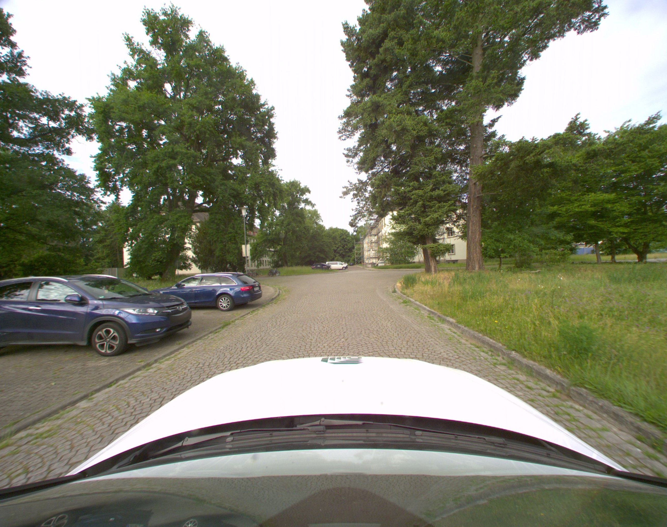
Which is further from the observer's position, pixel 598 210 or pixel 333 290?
pixel 598 210

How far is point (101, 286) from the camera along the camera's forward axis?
252 inches

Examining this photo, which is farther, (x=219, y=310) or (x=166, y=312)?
(x=219, y=310)

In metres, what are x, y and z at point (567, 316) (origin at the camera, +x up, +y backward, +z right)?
(-1.07, -4.93, 4.53)

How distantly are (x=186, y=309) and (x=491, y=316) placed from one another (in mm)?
7067

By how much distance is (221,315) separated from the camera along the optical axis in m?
8.81

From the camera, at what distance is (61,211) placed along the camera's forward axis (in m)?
14.5

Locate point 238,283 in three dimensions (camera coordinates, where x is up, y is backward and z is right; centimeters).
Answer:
(-82, -973, -387)

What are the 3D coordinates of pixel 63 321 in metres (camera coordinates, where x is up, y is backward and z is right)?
(-1.14, -4.87, -5.36)

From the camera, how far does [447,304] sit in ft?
24.6

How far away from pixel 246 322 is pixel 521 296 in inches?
295

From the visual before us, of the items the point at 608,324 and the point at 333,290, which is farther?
the point at 333,290

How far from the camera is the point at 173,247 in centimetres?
2477

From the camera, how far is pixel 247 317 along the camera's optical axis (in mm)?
8408

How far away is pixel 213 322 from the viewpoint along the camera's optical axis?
7637mm

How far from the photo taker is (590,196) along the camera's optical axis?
61.5 ft

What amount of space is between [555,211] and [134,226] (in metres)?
44.5

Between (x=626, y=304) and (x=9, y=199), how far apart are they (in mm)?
26530

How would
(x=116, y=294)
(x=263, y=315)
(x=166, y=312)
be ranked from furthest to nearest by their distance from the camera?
(x=263, y=315) → (x=116, y=294) → (x=166, y=312)

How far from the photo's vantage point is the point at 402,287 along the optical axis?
12.0 meters

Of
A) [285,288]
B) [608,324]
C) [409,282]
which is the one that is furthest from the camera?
[285,288]

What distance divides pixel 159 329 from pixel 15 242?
27178 mm

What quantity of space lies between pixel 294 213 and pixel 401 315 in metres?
54.4
